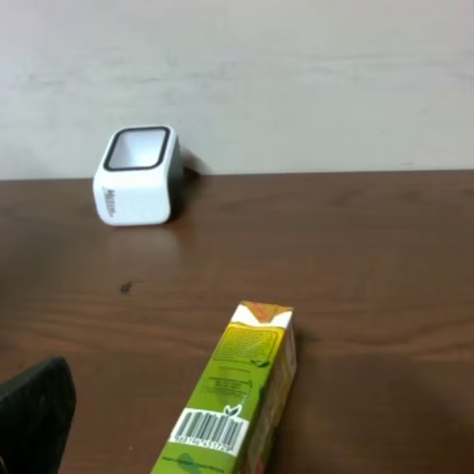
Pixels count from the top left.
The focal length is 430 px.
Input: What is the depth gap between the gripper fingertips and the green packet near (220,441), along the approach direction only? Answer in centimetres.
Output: 6.9 centimetres
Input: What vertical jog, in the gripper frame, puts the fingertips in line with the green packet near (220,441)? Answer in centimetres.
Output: 9.9 centimetres down
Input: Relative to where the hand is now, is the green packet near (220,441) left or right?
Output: left
